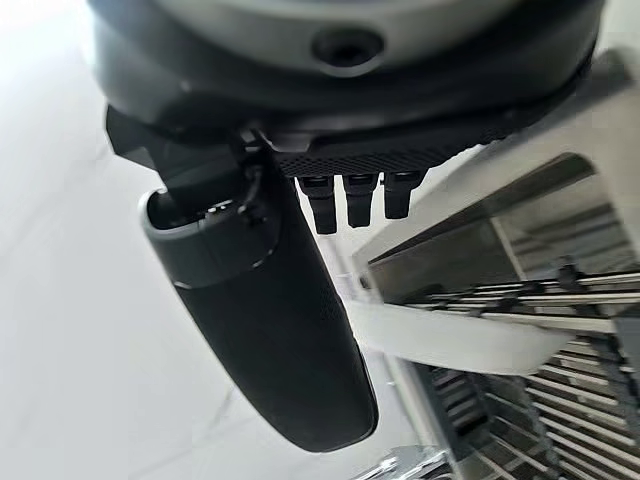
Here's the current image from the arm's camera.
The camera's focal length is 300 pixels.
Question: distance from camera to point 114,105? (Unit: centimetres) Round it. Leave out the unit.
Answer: 5

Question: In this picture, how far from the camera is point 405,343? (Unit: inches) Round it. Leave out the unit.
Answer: 7

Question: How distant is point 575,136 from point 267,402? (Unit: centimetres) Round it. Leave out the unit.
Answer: 13

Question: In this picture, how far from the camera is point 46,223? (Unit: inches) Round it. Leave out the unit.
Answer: 20

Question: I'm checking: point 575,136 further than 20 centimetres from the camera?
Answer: no

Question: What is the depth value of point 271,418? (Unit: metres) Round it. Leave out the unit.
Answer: 0.08

